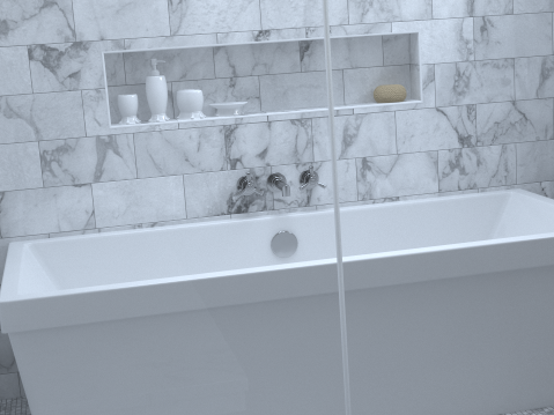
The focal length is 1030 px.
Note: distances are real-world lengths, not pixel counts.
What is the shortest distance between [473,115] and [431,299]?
1.37m

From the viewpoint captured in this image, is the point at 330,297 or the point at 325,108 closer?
the point at 330,297

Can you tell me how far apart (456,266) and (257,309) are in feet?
2.87

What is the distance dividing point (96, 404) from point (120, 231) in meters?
1.11

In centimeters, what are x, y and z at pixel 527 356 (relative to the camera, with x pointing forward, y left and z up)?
(430, -106, -63)

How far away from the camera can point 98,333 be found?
4.50 metres

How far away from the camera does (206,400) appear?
14.3ft

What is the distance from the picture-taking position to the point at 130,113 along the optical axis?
5.46 metres

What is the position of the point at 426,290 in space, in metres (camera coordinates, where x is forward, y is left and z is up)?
(4.37, -0.64, -0.36)

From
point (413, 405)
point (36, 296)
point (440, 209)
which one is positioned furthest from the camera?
point (440, 209)

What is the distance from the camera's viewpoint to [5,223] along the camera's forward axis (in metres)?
5.36

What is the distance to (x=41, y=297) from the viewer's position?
15.0 ft

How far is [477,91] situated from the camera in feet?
17.6

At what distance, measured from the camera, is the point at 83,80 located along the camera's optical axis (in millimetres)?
5483

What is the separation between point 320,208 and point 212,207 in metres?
0.56

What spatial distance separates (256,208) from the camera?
17.2ft

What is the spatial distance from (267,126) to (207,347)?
1419 millimetres

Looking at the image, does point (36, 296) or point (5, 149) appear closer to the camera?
point (36, 296)

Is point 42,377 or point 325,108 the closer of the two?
point 42,377

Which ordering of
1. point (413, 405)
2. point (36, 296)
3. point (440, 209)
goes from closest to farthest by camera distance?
point (413, 405) → point (36, 296) → point (440, 209)

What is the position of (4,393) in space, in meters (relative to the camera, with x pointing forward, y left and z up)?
(5.19, 1.37, -0.94)

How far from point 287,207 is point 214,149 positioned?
49 cm

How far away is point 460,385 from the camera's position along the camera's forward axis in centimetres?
426
